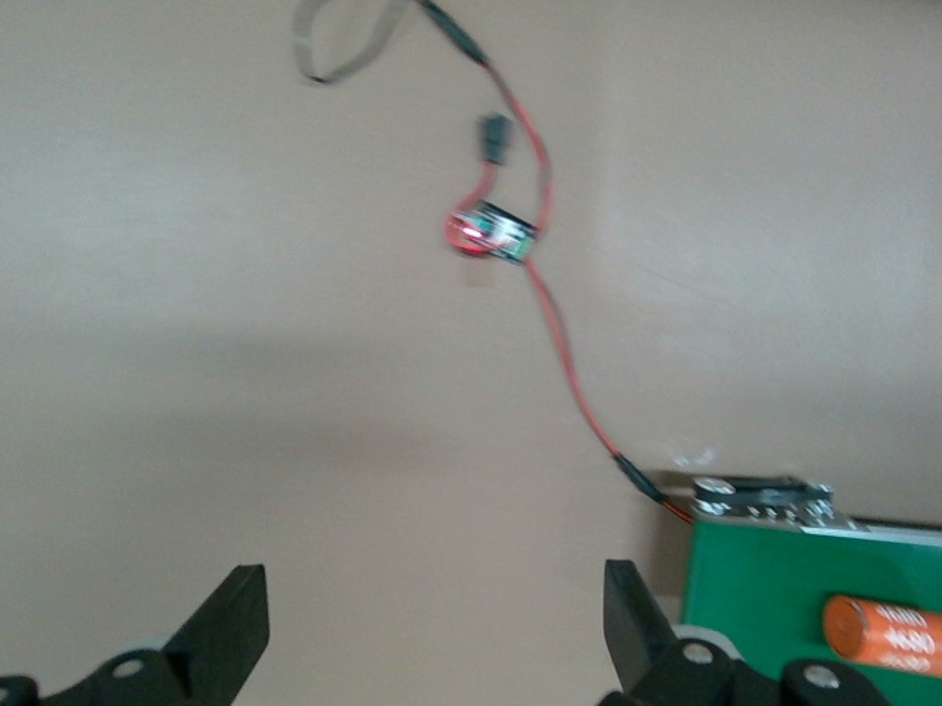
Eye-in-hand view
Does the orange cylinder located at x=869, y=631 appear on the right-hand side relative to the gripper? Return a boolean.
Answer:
True
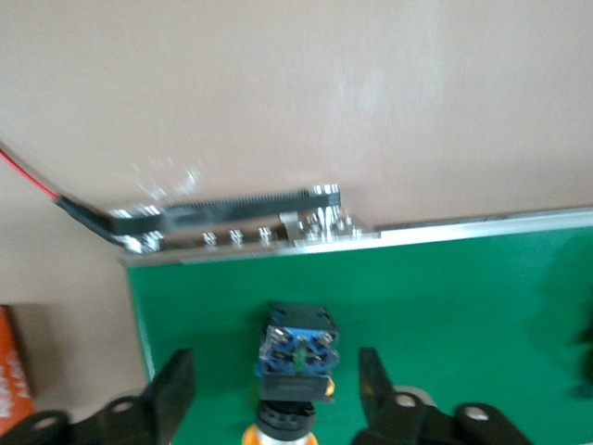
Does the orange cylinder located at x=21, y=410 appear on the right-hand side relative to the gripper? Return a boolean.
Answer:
False
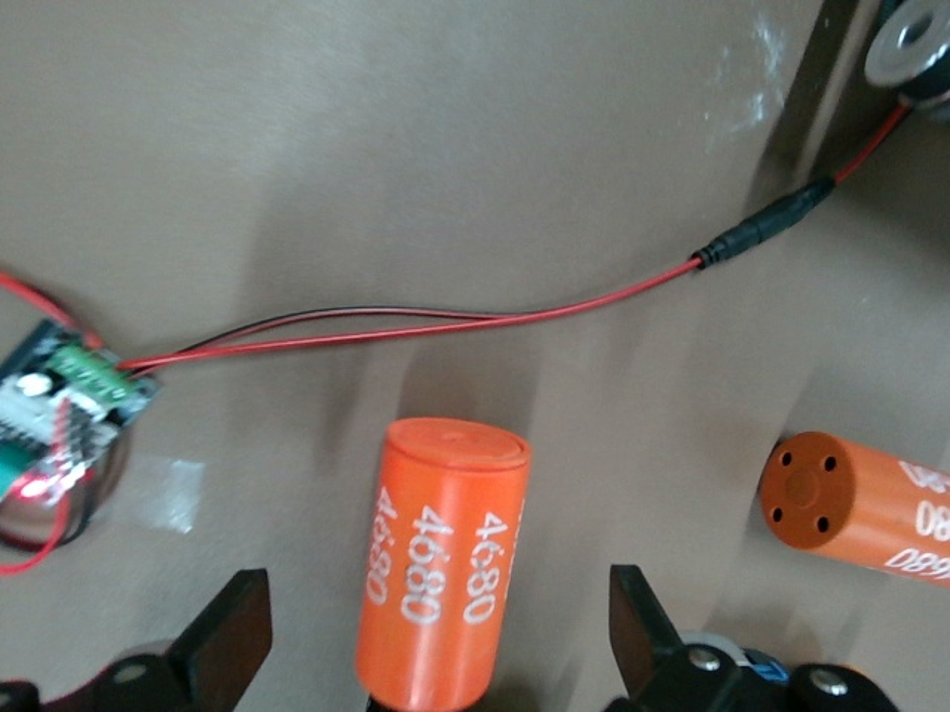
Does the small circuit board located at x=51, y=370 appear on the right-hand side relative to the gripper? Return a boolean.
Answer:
False
